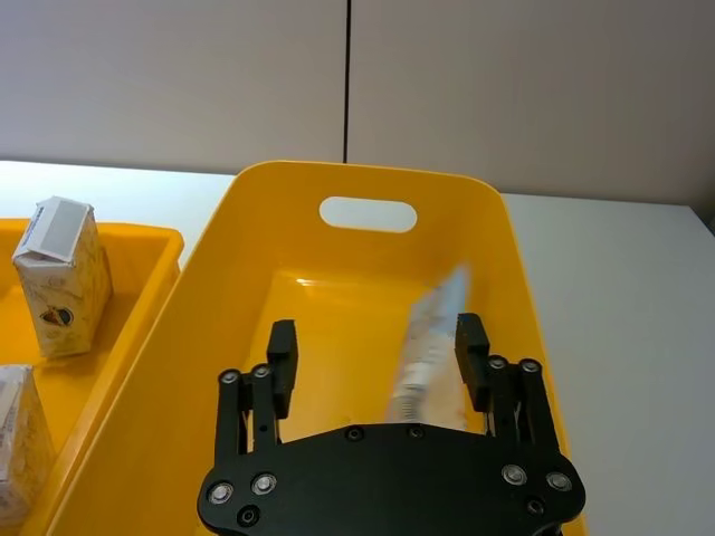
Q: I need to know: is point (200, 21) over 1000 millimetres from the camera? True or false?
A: False
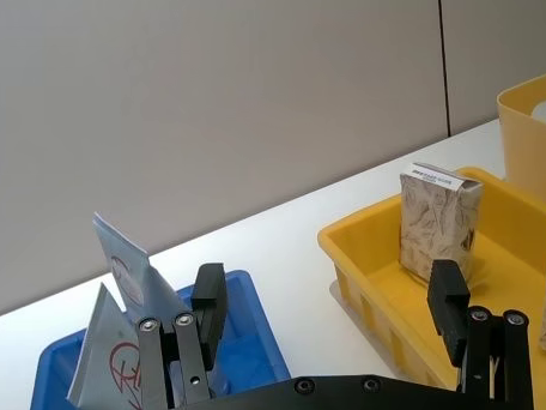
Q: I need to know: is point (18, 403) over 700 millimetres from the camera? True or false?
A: False
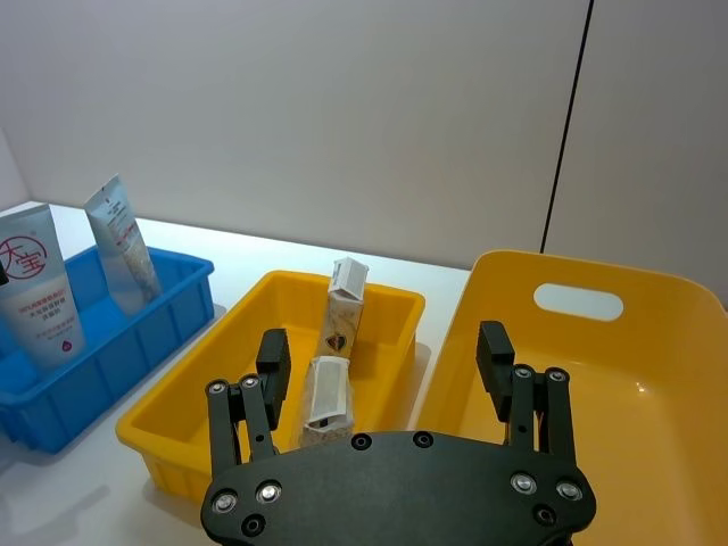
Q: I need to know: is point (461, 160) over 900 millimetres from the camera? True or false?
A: False
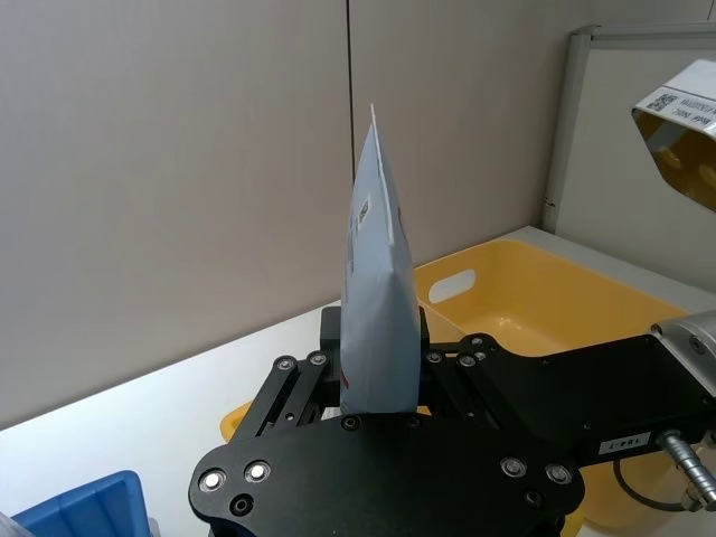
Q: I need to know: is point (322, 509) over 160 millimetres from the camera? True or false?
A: False
